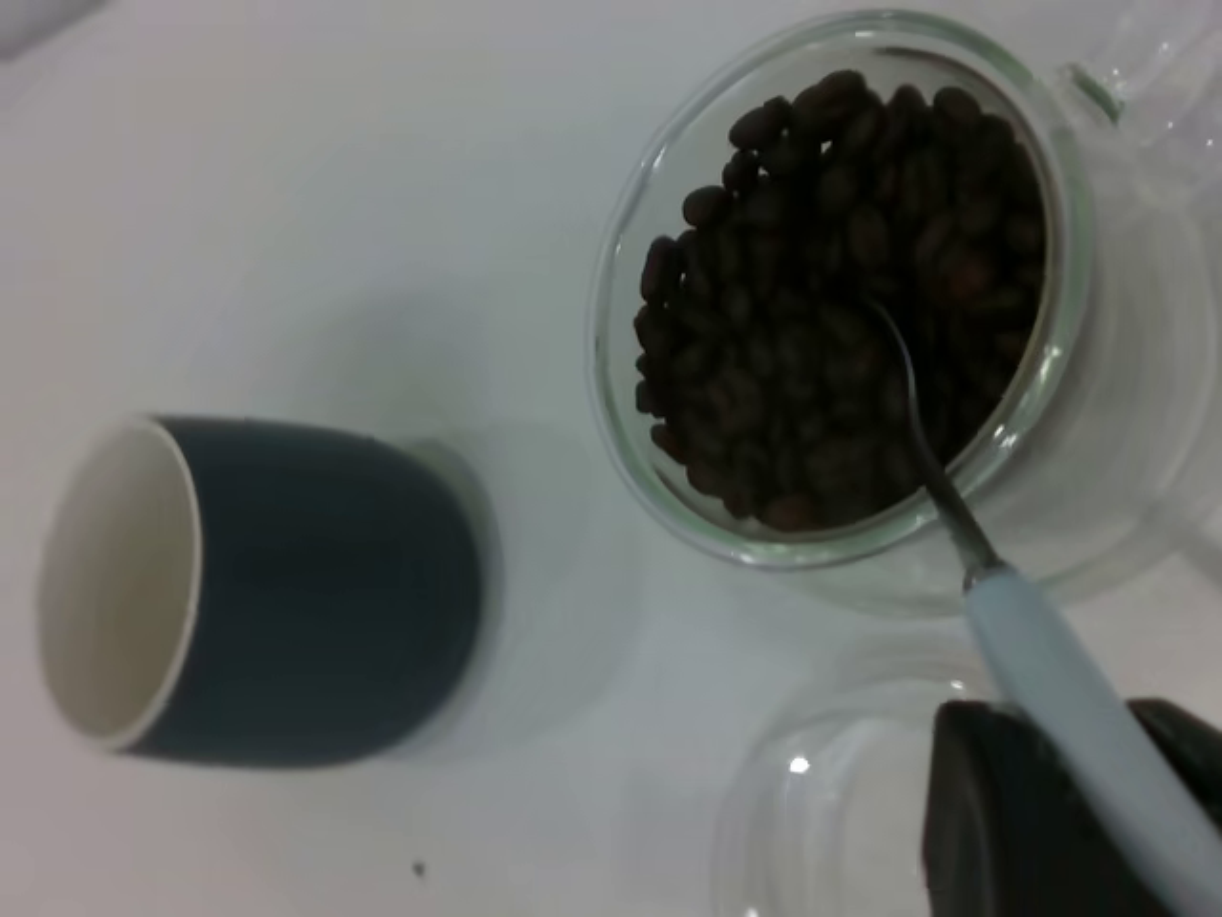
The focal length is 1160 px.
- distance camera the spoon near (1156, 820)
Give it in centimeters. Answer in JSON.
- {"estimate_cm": 11.3}
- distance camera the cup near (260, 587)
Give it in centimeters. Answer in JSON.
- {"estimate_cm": 26.8}
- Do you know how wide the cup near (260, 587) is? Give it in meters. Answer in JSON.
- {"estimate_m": 0.114}
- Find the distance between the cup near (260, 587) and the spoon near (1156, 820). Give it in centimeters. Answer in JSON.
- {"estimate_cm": 20.4}
